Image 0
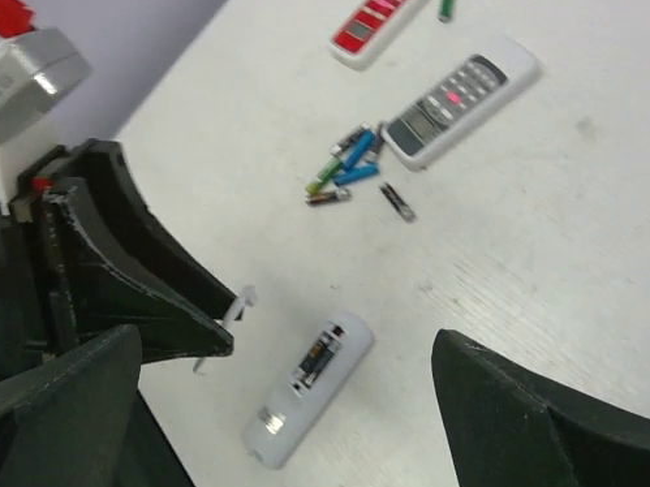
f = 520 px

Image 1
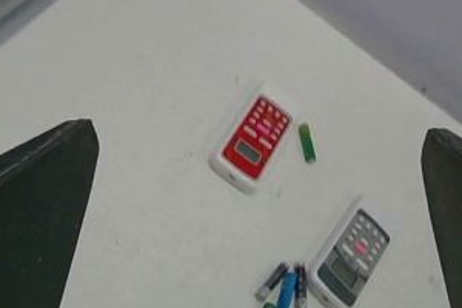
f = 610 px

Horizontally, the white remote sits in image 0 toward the right.
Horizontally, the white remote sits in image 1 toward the right.
